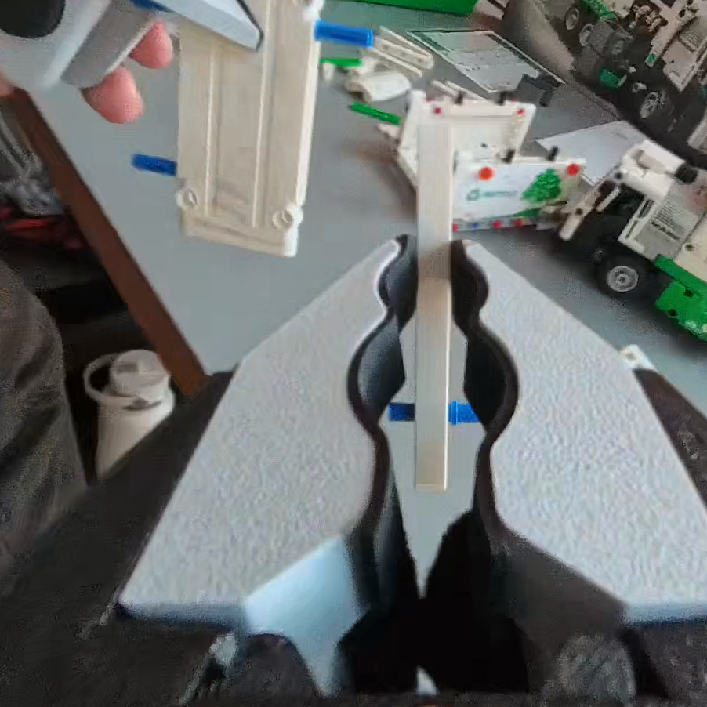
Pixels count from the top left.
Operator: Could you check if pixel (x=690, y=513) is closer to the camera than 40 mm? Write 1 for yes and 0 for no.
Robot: 0
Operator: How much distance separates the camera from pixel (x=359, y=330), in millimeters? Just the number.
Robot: 104
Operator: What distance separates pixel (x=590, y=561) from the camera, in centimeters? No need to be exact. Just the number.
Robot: 7
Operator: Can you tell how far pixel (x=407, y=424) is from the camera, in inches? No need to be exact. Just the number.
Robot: 11
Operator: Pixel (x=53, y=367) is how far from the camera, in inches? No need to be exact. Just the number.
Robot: 20
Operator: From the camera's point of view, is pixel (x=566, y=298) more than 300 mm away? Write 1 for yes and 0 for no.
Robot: 1
